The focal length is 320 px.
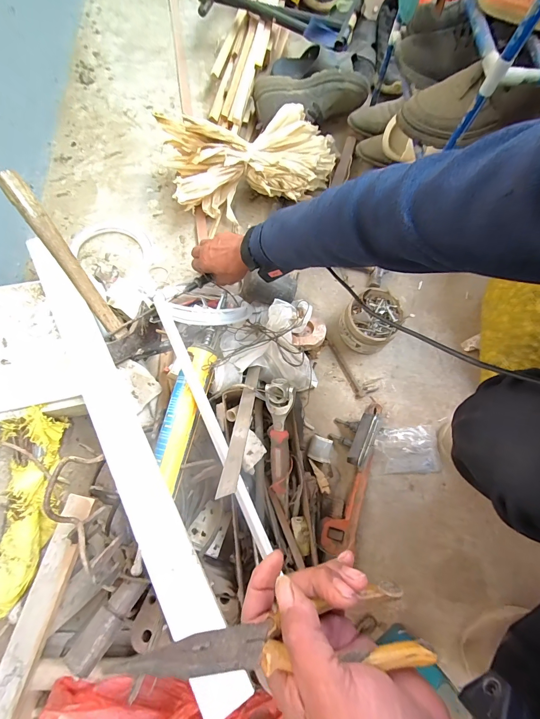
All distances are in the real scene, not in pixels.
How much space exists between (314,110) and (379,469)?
817 millimetres

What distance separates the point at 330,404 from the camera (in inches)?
24.71

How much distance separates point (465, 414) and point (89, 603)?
0.626 m

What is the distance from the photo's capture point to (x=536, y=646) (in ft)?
1.417

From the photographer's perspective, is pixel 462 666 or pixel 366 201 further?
pixel 462 666

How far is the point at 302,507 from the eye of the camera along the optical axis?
501 mm

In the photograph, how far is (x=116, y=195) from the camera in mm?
754

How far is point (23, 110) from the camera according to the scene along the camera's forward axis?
0.728 metres

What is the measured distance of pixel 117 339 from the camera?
1.867 feet

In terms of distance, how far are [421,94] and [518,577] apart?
829 millimetres

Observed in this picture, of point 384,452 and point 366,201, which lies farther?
point 384,452

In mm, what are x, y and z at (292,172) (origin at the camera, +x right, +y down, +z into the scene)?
(47, -394, 678)

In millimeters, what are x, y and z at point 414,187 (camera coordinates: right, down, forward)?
(124, -147, 275)

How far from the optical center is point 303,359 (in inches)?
22.97

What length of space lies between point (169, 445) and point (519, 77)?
65.7 cm

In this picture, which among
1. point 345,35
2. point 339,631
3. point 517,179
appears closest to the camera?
point 517,179

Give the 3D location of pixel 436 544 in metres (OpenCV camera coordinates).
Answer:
(0.291, 0.324, 0.564)

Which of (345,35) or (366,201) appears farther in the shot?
(345,35)

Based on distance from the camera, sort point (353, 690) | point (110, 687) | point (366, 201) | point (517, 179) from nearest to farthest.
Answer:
point (353, 690) → point (517, 179) → point (366, 201) → point (110, 687)

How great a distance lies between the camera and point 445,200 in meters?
0.256

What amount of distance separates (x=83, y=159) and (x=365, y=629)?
3.736 feet

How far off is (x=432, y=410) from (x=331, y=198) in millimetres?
467

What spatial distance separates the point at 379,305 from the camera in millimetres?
602
